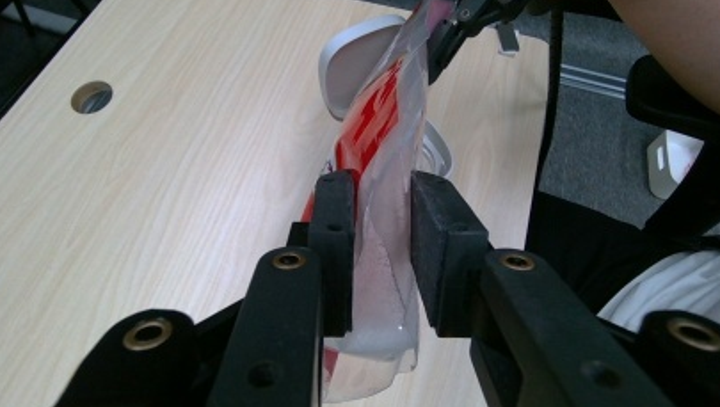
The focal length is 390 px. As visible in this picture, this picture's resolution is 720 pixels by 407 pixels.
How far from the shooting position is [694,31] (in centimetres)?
31.5

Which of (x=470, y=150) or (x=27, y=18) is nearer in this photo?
(x=470, y=150)

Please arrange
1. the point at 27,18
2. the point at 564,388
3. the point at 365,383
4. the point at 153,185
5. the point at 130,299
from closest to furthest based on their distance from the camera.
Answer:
the point at 564,388
the point at 365,383
the point at 130,299
the point at 153,185
the point at 27,18

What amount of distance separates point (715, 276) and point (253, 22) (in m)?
0.587

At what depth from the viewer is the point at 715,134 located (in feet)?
1.213

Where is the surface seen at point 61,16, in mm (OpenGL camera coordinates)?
(-1098, 687, -1397)

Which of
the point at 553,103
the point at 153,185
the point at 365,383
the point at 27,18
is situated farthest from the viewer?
the point at 27,18

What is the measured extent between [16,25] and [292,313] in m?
1.933

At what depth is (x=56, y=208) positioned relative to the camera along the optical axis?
0.395m

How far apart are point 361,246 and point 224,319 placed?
0.046 meters

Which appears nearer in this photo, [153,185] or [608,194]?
[153,185]

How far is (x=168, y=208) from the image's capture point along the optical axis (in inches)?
15.51

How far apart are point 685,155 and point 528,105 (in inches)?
34.54

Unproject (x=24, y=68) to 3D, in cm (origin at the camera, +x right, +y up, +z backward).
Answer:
(-115.8, 46.6, -130.8)

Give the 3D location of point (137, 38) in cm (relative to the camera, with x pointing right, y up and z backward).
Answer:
(-28.9, 21.5, -49.6)

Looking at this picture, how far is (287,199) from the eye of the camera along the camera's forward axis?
39.8 centimetres

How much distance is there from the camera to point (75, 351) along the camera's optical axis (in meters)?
0.338

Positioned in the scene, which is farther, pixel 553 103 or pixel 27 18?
pixel 27 18

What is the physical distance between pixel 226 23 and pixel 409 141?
0.479 metres

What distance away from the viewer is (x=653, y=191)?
1049 mm

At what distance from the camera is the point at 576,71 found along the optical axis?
1.242 meters

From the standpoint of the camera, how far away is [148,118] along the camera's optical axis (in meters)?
0.442

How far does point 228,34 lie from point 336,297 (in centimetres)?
50.2
